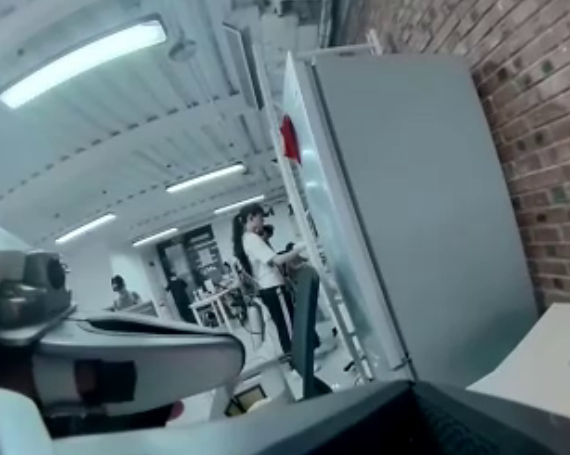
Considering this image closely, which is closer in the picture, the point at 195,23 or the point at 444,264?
the point at 444,264

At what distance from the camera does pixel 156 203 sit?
477.0 centimetres

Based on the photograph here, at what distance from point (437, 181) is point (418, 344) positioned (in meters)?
0.437

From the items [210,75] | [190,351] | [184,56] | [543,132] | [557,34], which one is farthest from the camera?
[210,75]

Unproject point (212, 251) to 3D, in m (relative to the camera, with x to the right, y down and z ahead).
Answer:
(-1.224, 0.393, 5.032)

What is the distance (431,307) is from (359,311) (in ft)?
0.659

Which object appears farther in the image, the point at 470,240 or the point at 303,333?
the point at 303,333

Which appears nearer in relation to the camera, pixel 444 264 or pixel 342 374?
pixel 444 264

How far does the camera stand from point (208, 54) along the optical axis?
2.469 metres

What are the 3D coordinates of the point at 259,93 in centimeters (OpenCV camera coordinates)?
(-31.7, -129.8, 279.7)

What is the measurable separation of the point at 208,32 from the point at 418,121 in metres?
2.238

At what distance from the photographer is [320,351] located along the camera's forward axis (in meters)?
2.638

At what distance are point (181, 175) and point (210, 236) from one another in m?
1.089

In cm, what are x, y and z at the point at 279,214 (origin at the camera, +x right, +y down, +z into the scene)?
(-8.7, -19.4, 439.9)

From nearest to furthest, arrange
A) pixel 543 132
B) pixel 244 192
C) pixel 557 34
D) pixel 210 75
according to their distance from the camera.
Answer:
pixel 557 34
pixel 543 132
pixel 210 75
pixel 244 192

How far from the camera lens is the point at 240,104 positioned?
10.556ft

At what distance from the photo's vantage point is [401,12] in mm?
1048

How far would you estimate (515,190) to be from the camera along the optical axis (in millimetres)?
677

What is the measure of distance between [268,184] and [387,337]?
166.91 inches

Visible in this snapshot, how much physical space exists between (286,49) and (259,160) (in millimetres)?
2617

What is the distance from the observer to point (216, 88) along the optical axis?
3007mm

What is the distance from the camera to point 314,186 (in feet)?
2.577

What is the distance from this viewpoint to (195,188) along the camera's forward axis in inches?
188.04
